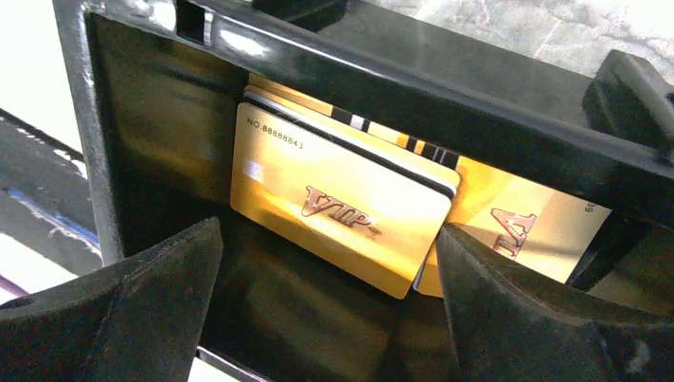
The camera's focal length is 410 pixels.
The distance from the camera to the point at (546, 265) comes out to 13.4 cm.
The distance from the camera to the point at (446, 294) is 13.6 cm.
The estimated depth of the point at (272, 163) from the camera is 15.0 cm.
The distance from the camera to the point at (272, 62) comes out to 7.2 cm.
In camera coordinates, the point at (392, 78) has a depth of 6.6 cm.
The point at (655, 45) and the point at (546, 265) sit about 7.2 cm from each other.
Between the point at (446, 294) and the point at (272, 163), the distance is 7.6 cm.
Looking at the point at (655, 45) and the point at (314, 328), what sits nearer the lens is the point at (655, 45).
